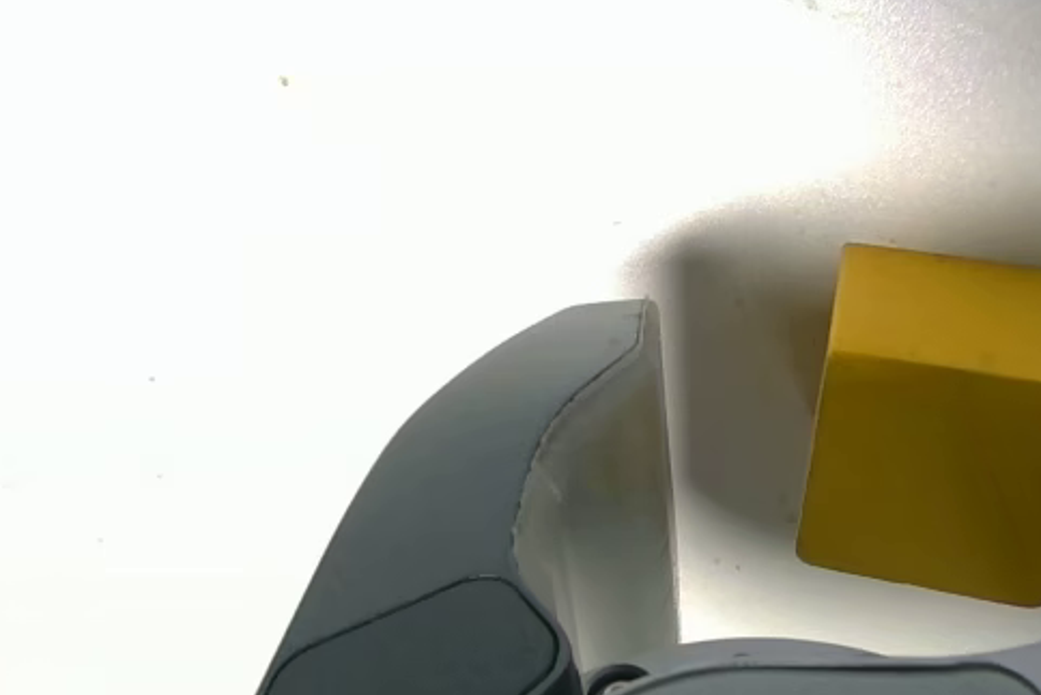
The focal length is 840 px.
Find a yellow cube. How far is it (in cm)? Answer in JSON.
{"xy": [960, 420], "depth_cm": 11.4}
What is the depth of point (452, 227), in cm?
16.1
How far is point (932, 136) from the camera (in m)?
0.131
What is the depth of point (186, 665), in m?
0.274
